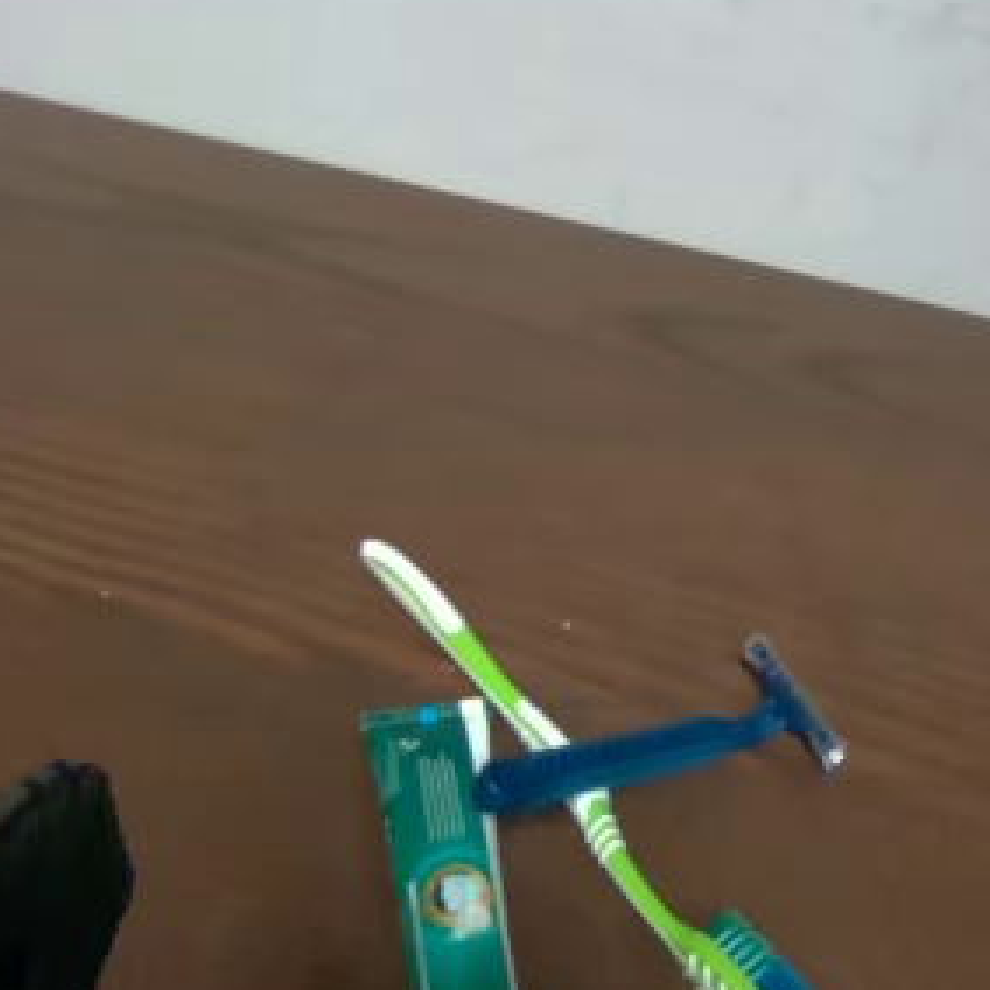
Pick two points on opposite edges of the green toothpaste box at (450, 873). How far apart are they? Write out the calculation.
True size: about 2.3 cm
Endpoints: (392, 881), (496, 867)
Size in pixels = sqrt((496 - 392)^2 + (881 - 867)^2) = 105 px
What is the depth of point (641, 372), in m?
0.498
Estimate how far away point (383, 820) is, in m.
0.285
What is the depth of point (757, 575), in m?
0.394
